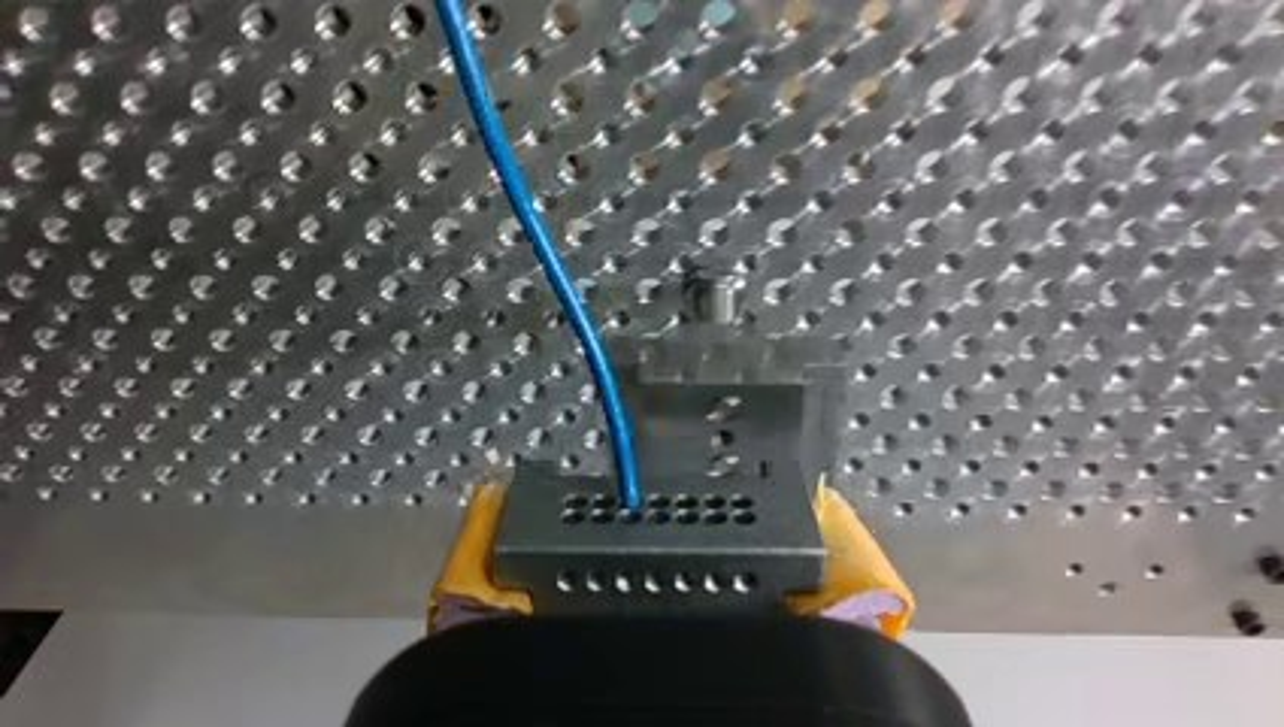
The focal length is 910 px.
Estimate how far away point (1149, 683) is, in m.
0.85
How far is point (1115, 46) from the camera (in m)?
0.23
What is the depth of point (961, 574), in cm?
35.0
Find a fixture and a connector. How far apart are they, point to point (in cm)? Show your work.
Fixture: pixel (734, 398), depth ≈ 16.1 cm
Connector: pixel (658, 525), depth ≈ 11.5 cm
Offset across the image ≈ 2.1 cm
Depth offset = 16.1 - 11.5 = 4.6 cm
Total distance = sqrt(offset across the image^2 + depth offset^2) = sqrt(2.1^2 + 4.6^2) = 5.1 cm
